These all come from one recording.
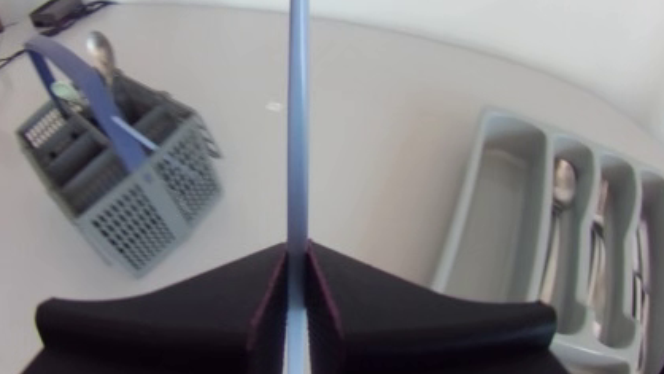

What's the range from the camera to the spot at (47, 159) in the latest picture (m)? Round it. 0.31 meters
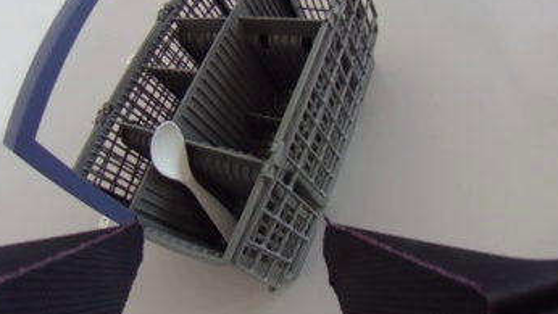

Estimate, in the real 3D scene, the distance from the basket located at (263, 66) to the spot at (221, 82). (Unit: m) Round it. 0.05 meters
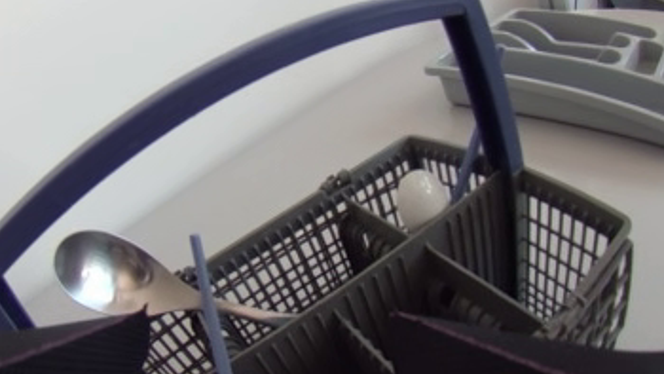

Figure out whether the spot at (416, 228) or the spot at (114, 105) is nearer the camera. the spot at (416, 228)
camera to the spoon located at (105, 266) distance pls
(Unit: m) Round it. 0.18 meters
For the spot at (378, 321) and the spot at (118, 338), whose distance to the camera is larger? the spot at (378, 321)
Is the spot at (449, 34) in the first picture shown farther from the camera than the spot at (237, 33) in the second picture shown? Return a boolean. true
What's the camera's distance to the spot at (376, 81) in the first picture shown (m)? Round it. 0.51 meters
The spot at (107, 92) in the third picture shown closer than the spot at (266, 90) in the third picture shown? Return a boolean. true
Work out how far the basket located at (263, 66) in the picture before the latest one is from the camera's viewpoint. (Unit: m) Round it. 0.29 meters
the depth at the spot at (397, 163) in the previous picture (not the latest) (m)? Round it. 0.28 meters
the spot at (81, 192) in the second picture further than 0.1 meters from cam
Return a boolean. true
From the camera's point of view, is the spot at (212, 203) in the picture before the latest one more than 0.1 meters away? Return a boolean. true
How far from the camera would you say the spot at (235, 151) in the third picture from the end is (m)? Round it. 0.44 meters
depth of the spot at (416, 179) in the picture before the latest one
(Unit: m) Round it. 0.27 meters
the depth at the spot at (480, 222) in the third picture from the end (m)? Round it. 0.36 meters
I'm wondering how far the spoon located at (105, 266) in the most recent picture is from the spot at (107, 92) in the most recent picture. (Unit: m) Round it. 0.43 meters
